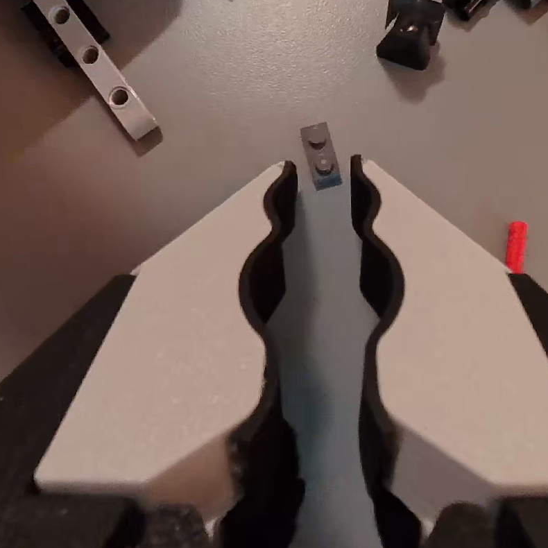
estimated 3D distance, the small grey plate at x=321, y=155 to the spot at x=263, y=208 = 5 centimeters.
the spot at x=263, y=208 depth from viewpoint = 11 centimeters.
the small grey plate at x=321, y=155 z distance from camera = 15 centimeters.
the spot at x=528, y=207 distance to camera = 15 centimeters.
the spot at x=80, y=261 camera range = 16 centimeters.
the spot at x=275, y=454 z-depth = 15 centimeters.
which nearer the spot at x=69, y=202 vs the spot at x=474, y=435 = The spot at x=474, y=435.
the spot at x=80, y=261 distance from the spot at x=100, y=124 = 4 centimeters.
